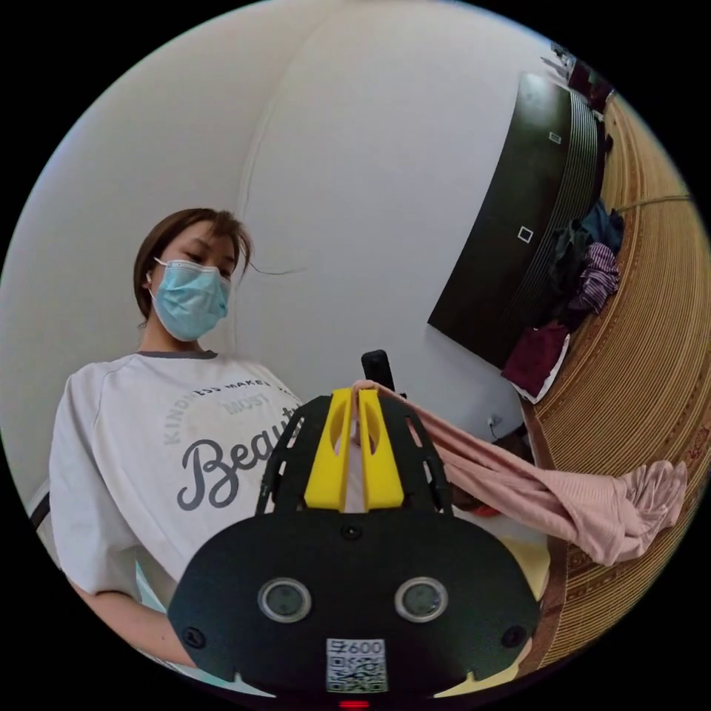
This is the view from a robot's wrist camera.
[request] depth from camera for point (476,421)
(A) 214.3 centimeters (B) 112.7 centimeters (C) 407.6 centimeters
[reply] (B)
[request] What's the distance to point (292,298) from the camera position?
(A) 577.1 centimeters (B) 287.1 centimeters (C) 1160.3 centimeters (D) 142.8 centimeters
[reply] (D)
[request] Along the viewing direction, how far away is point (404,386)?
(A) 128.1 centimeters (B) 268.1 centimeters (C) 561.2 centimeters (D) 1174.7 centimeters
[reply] (A)
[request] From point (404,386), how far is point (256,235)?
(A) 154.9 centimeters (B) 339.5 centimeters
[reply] (A)
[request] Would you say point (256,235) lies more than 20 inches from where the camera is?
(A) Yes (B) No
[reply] (A)
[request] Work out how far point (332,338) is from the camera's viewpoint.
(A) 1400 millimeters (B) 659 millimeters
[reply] (A)
